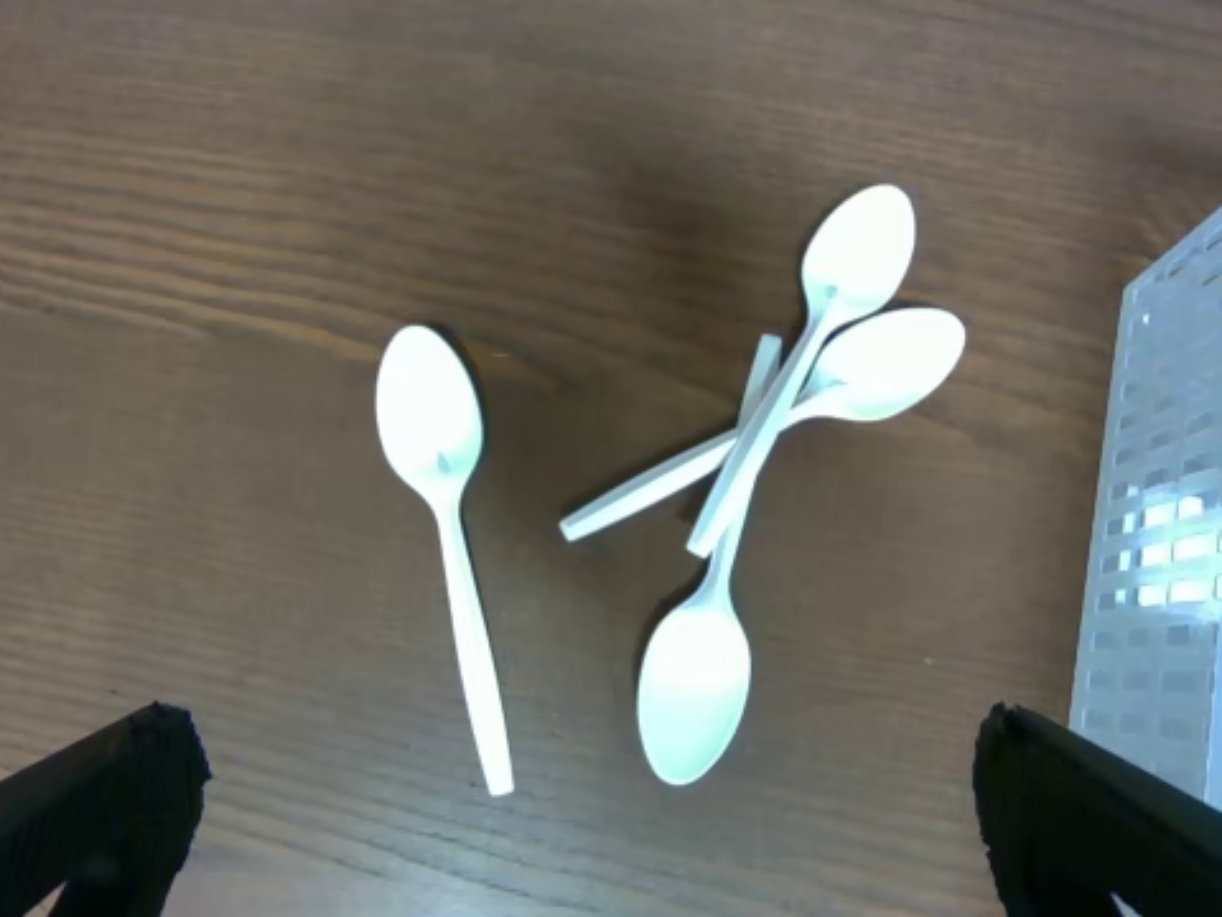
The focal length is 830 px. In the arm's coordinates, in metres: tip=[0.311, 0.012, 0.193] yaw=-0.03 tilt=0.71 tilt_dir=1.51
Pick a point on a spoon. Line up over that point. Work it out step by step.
Spoon: at (428, 411)
Going straight down, the gripper lands at: (560, 702)
Gap right in the image ≈ -0.050 m
Gap up in the image ≈ 0.103 m
Image right, in the arm's axes = (cos(yaw), sin(yaw)) = (cos(-0.03), sin(-0.03)) = (1.000, -0.030)
Image up, in the arm's axes = (-sin(yaw), cos(yaw)) = (0.030, 1.000)
Move = gap right * image right + gap up * image up = -0.050 * (1.000, -0.030) + 0.103 * (0.030, 1.000) = (-0.047, 0.104) m
New position = tip + move = (0.311, 0.012) + (-0.047, 0.104) = (0.264, 0.116) m
Length of the move = sqrt((-0.047)^2 + 0.104^2) = 0.114 m
Lined up before the move (within 0.02 m)? 0.114 >= 0.02, so no
